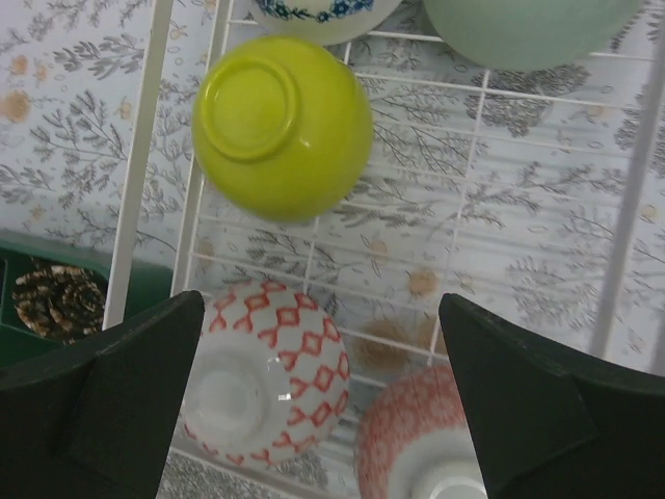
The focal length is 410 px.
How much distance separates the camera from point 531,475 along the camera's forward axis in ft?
0.279

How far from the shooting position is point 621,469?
62 mm

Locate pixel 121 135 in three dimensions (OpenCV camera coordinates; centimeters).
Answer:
(-17.3, -10.0, 34.5)

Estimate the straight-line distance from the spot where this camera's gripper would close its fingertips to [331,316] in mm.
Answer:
156

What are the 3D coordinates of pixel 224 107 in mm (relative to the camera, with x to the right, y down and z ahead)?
(-50, -74, 206)

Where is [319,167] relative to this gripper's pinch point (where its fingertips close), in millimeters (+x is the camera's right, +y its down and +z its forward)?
(-1, -62, 62)

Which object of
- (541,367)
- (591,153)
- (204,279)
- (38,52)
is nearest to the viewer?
(541,367)

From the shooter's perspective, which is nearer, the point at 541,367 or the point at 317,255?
the point at 541,367

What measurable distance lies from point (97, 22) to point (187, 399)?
0.331 meters

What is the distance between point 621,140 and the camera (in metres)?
0.253

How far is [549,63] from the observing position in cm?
21.6

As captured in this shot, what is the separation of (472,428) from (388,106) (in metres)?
0.230

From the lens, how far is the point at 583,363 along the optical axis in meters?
0.083

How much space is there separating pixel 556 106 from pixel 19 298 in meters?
0.394

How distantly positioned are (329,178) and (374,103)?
0.104m

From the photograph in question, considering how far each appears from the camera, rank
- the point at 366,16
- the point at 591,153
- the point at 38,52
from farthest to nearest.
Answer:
the point at 38,52
the point at 591,153
the point at 366,16

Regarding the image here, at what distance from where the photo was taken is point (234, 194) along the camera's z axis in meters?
0.227

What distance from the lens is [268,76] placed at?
0.200 m

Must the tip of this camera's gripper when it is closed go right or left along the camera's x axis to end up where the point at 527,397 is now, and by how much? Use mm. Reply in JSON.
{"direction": "right", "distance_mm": 45}

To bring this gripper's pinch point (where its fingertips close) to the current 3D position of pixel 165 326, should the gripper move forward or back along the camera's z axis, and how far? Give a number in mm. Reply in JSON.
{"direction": "back", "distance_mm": 32}

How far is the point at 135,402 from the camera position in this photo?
3.93 inches

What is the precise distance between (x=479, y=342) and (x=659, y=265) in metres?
0.215

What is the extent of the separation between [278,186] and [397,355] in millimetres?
153

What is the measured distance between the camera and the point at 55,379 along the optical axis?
71 mm

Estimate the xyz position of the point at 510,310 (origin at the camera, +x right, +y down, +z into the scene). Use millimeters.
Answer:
(125, 38, 272)

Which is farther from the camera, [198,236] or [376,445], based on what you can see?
[198,236]
